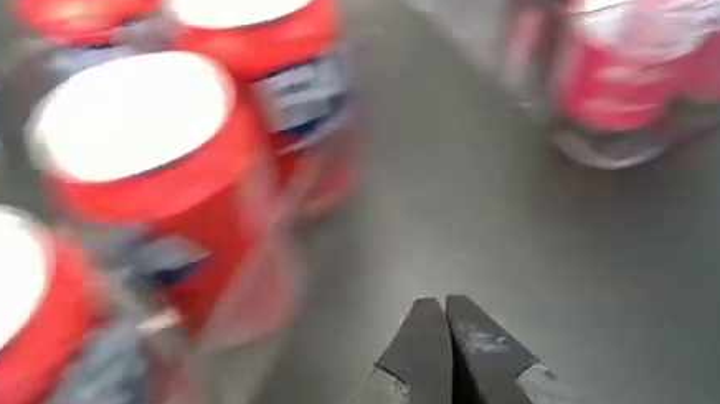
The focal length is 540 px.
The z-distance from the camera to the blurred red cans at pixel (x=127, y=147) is 0.158 m.
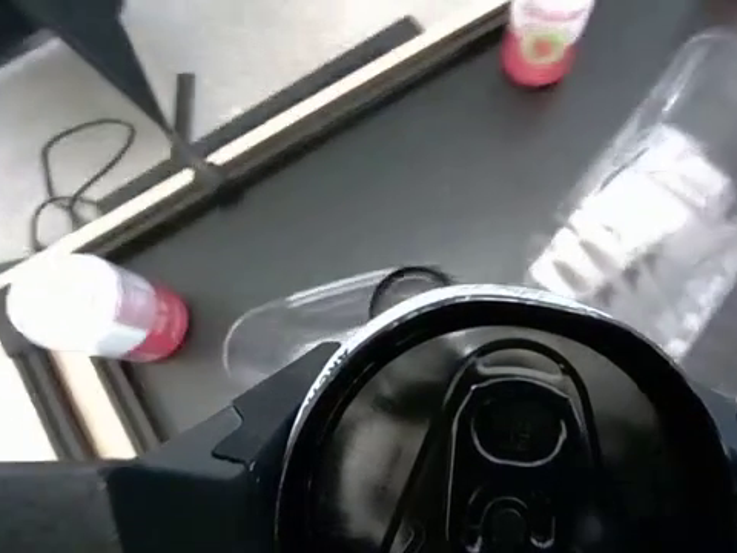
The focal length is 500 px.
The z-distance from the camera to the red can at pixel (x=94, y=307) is 0.346 m.
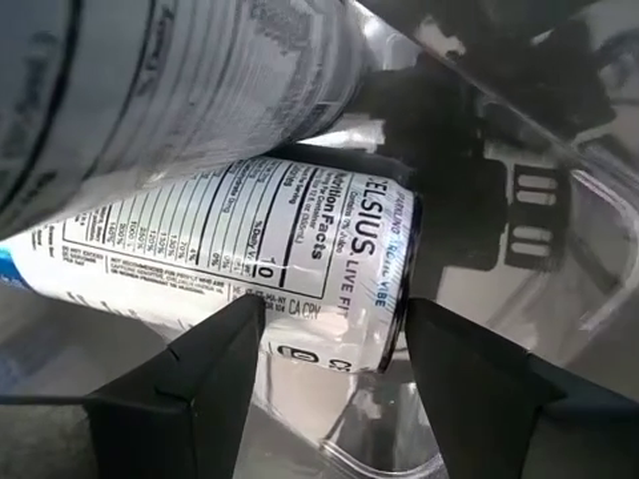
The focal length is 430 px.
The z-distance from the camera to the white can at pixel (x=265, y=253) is 0.104 m.
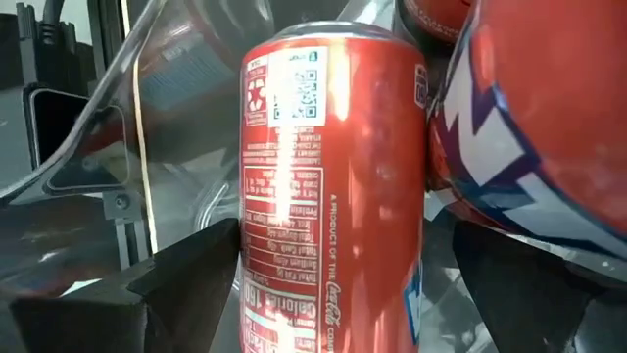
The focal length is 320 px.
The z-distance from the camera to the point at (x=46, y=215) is 0.140 m.
